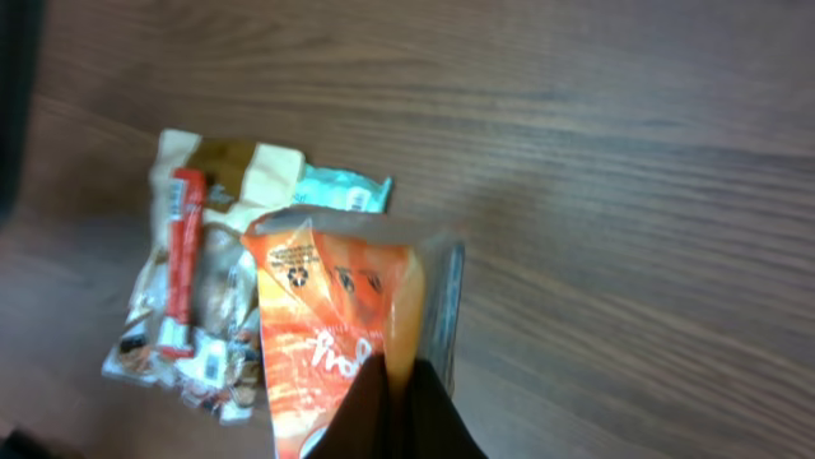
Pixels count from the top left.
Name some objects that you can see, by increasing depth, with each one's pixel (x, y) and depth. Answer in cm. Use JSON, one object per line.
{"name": "teal packet", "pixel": [335, 189], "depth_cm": 31.4}
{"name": "clear plastic packet", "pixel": [205, 344], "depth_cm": 33.5}

